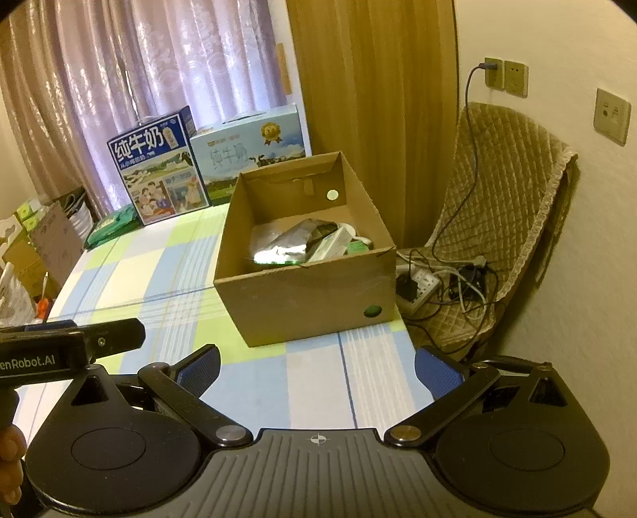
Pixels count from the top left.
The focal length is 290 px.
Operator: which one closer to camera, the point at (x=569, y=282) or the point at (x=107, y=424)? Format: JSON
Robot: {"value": "point at (x=107, y=424)"}
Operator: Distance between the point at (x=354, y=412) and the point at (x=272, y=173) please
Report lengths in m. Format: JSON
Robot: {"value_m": 0.461}
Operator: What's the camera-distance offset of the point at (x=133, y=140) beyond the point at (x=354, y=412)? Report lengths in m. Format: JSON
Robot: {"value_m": 0.266}
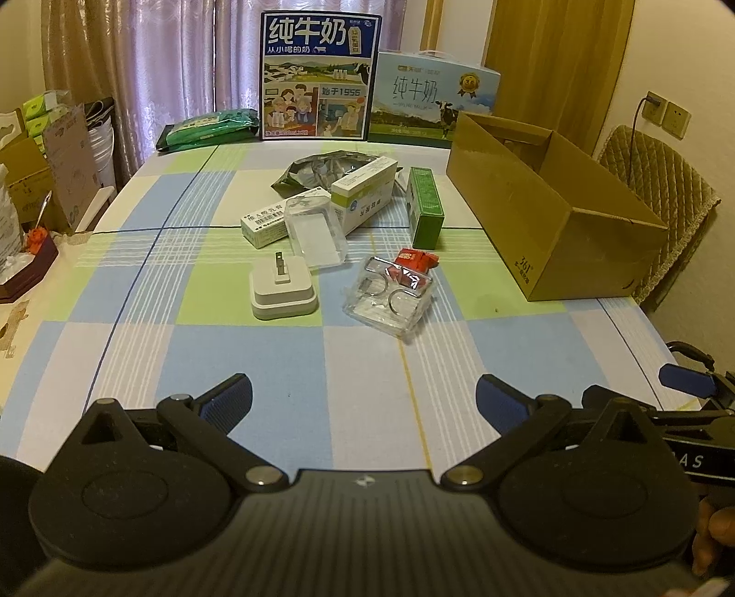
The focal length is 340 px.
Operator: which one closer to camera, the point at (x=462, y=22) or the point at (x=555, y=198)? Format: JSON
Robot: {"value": "point at (x=555, y=198)"}
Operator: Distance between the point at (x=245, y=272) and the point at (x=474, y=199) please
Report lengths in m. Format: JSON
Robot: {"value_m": 0.348}
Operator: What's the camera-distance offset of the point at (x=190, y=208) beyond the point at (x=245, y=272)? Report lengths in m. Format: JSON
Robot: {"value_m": 0.079}
